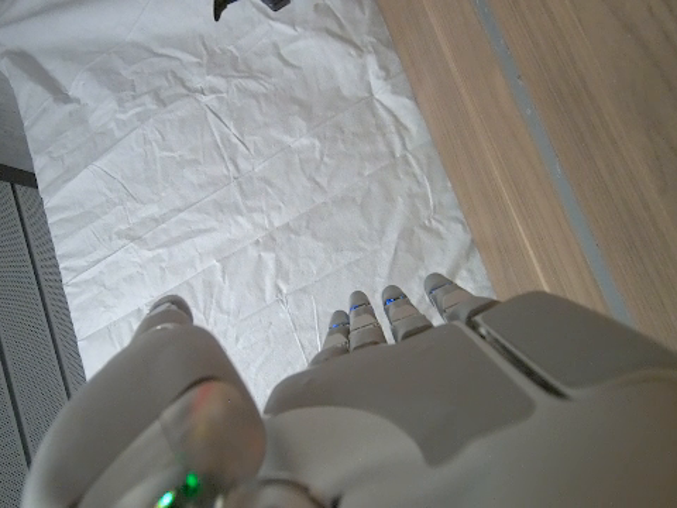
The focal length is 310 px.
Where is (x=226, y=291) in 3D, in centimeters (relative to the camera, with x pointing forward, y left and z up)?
(58.5, 22.0, -6.7)

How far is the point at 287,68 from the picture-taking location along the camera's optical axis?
60.0 cm

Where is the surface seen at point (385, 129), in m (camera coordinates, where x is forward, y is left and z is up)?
(0.569, -0.078, 0.198)

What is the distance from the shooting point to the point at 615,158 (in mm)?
218

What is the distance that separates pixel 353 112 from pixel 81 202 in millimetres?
623

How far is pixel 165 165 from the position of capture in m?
0.622

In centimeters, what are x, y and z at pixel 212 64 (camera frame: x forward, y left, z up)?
(62.3, 25.8, 35.2)

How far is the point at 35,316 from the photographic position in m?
1.161

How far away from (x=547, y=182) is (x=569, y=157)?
38 millimetres

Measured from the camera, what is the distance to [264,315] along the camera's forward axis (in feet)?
1.877

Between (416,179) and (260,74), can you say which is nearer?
(416,179)

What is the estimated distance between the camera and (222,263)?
1.936 ft

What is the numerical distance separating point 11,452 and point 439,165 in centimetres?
154.8

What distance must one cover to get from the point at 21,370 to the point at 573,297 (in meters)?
1.641

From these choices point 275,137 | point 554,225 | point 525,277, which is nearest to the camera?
point 554,225

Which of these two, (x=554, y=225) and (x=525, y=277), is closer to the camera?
(x=554, y=225)

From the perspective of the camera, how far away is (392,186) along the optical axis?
1.838 feet

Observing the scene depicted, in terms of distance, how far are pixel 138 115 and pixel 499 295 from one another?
0.762 meters

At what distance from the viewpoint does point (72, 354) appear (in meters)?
1.258

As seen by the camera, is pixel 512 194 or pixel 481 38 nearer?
pixel 481 38

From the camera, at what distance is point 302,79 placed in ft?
1.949

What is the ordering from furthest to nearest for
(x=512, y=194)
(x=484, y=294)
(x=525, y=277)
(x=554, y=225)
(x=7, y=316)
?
(x=7, y=316)
(x=484, y=294)
(x=525, y=277)
(x=512, y=194)
(x=554, y=225)

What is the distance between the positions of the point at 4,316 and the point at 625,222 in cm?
169.5
